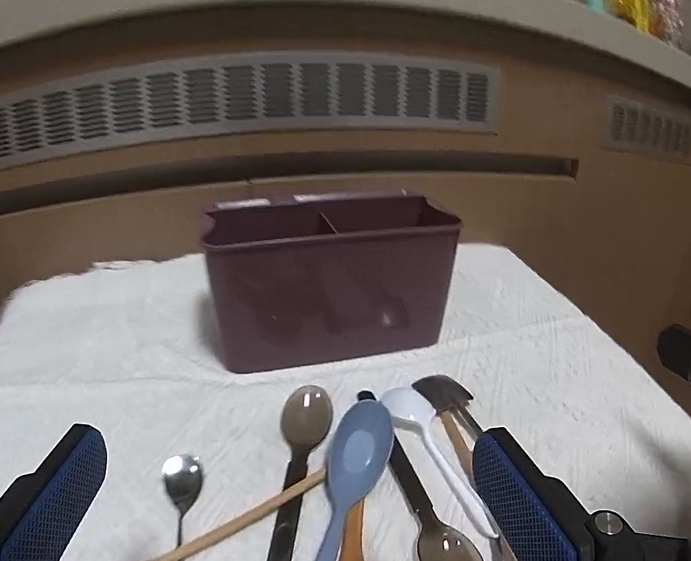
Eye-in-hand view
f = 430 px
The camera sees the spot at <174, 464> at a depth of 230 millimeters.
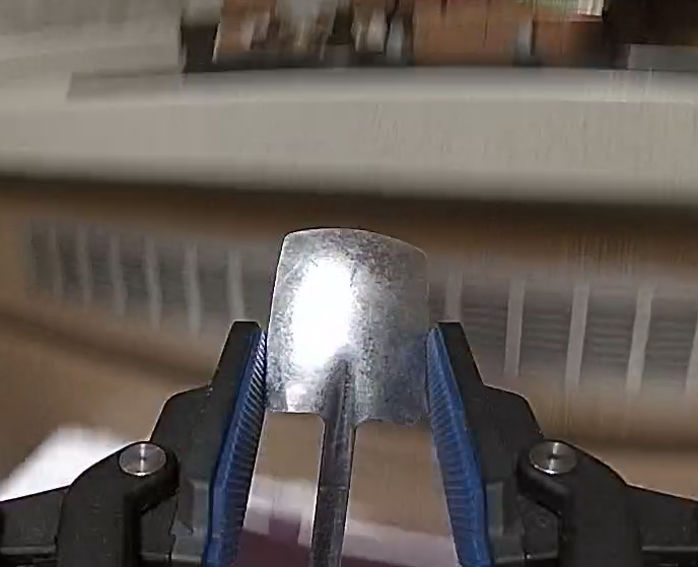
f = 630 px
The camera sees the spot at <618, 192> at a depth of 278 millimeters.
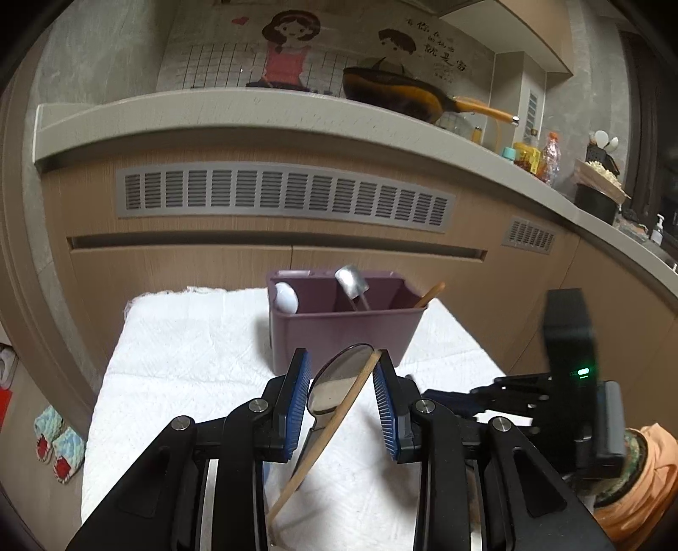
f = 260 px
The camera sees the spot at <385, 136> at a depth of 332 millimeters.
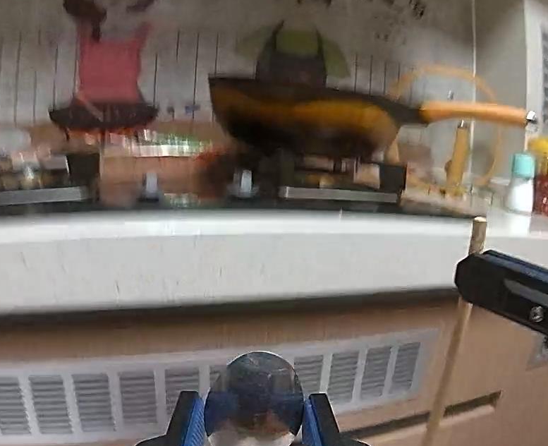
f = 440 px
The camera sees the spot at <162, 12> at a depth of 793 millimeters.
